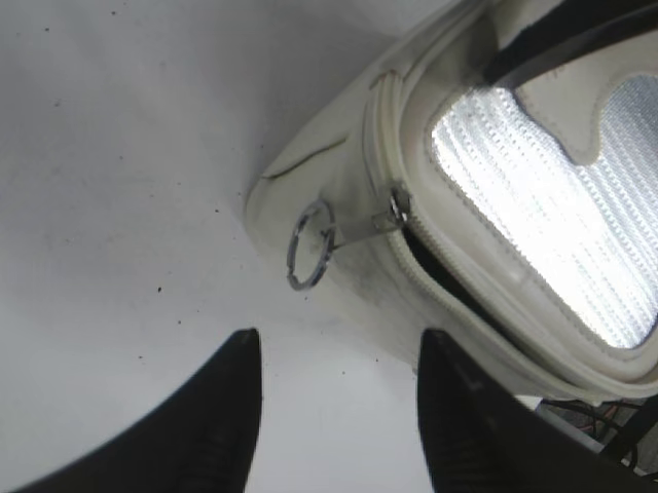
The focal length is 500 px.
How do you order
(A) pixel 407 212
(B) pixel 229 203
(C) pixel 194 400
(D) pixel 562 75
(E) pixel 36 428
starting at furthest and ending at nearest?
(B) pixel 229 203 > (E) pixel 36 428 > (D) pixel 562 75 > (A) pixel 407 212 > (C) pixel 194 400

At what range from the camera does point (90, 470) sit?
0.215 ft

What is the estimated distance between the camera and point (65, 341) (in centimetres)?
22.4

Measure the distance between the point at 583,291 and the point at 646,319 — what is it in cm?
3.1

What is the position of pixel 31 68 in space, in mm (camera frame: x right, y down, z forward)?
(-132, -72, 227)

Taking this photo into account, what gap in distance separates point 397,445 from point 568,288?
16.5cm

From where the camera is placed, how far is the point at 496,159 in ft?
0.509

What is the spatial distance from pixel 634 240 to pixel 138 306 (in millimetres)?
206

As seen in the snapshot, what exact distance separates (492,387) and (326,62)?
9.21 inches

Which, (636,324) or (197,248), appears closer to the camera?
(636,324)

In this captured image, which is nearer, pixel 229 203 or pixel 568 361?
pixel 568 361

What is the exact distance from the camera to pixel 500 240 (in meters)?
0.151

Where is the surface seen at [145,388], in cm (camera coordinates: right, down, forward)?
(-8.5, 7.3, 23.5)

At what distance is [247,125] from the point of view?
265 millimetres

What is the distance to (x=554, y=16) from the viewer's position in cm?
13.2

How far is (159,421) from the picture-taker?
3.10 inches

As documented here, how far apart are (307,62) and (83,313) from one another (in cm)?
17.2

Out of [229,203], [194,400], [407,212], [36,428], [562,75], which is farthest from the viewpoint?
[229,203]

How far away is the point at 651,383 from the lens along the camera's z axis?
17.0 centimetres

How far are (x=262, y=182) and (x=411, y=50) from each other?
5.30 inches

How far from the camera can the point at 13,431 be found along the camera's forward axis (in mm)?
213

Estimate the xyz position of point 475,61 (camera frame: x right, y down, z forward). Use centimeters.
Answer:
(4.4, -5.1, 15.2)

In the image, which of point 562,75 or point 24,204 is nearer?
point 562,75
